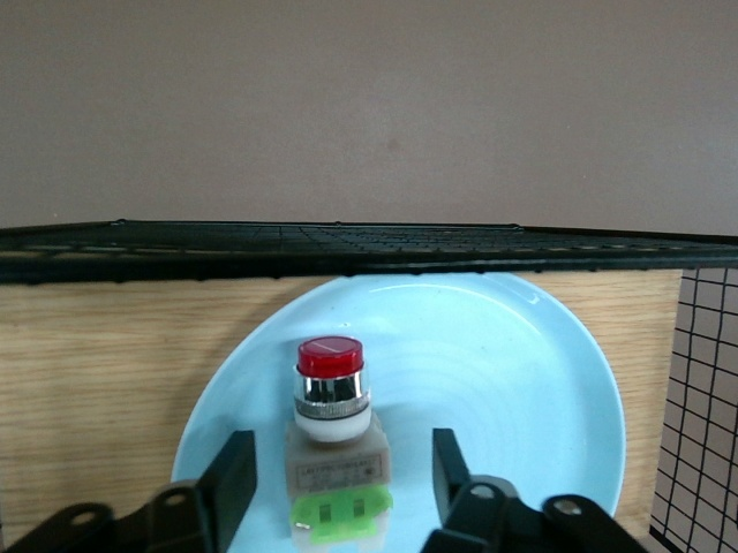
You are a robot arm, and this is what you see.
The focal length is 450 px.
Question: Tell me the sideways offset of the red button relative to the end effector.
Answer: left 0.6 cm

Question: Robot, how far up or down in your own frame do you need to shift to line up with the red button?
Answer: up 3.6 cm

